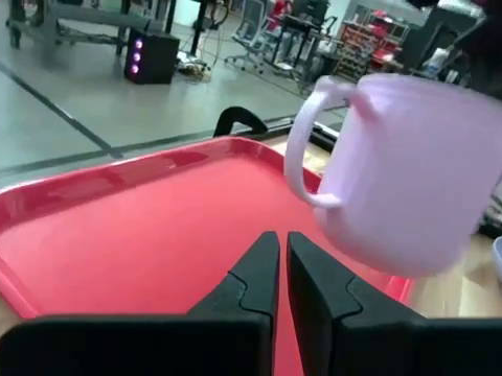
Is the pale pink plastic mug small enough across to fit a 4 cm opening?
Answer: no
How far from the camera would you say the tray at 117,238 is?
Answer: Approximately 33.6 cm.
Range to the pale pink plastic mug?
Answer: Roughly 15.0 cm.
